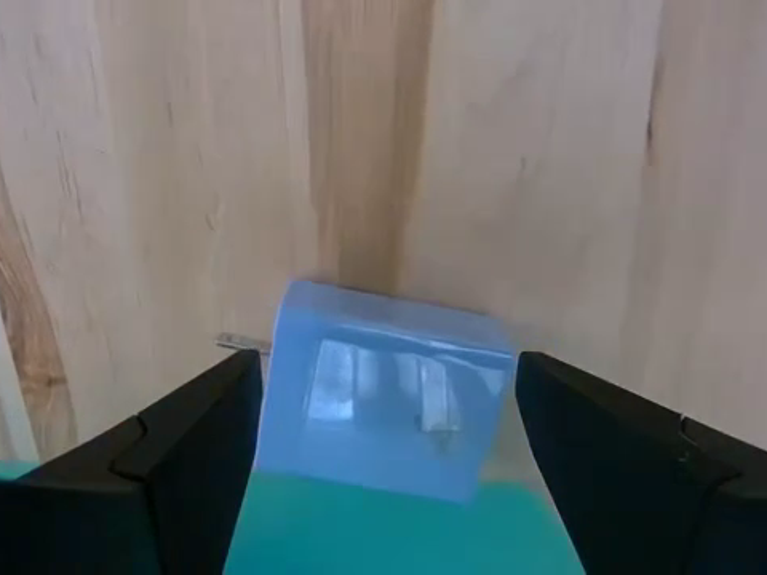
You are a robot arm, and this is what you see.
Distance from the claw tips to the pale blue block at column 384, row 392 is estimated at 2.6 cm.
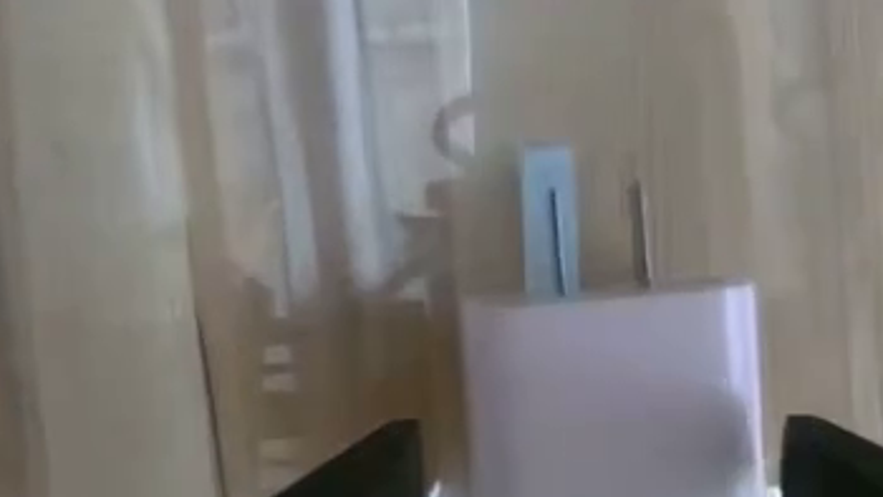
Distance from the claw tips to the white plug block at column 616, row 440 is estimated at 0.7 cm.
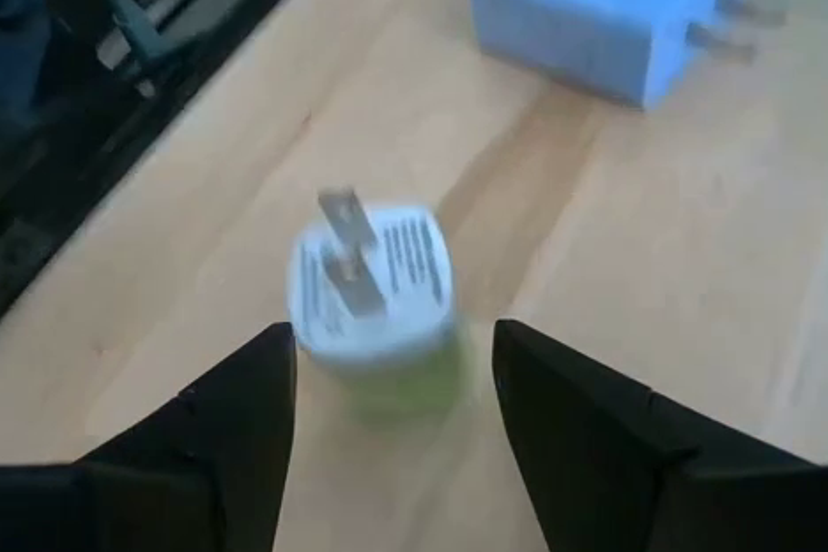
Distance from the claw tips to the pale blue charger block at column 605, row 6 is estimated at 9.8 cm.
